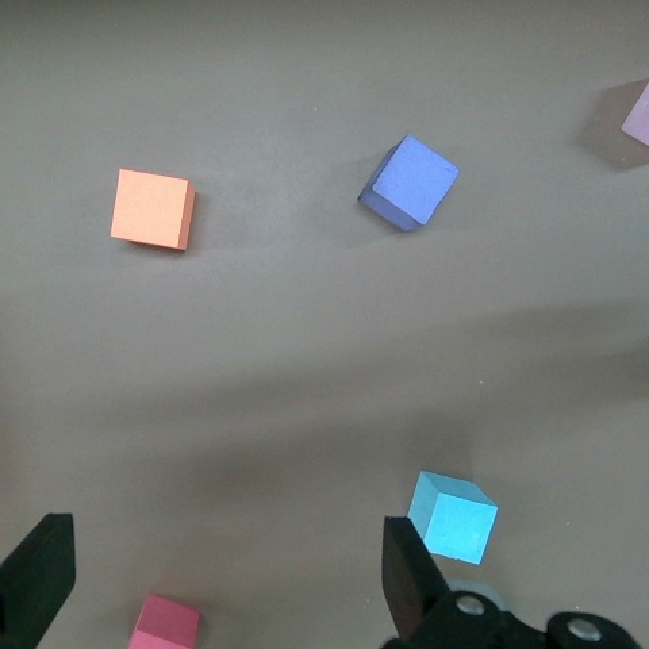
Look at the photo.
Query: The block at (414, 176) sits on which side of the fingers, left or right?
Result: Right
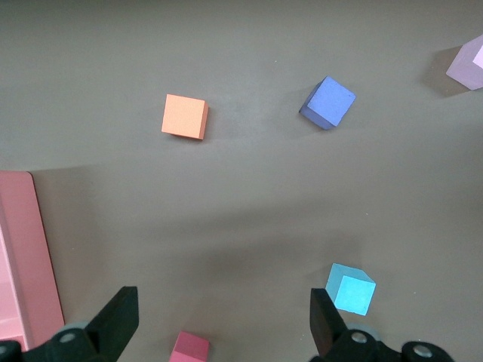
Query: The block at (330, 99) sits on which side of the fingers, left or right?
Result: Right
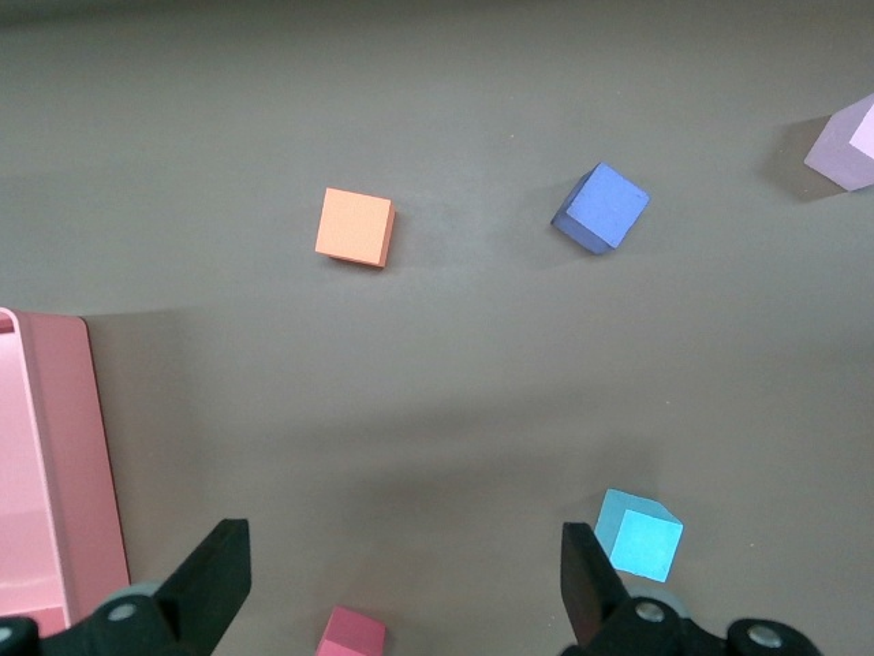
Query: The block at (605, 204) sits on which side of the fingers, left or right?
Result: Right
